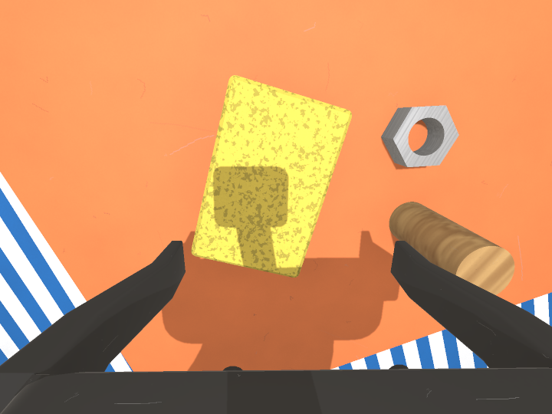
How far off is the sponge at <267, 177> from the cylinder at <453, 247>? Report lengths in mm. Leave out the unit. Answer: 92
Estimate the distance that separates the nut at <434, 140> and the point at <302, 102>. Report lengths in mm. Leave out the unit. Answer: 86
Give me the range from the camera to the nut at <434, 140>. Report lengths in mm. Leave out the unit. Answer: 174
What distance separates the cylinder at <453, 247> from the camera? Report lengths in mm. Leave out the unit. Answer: 138
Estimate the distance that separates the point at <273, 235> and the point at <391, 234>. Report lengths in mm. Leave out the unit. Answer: 87
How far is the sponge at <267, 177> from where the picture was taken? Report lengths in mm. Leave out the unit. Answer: 150
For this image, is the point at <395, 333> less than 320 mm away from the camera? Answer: Yes
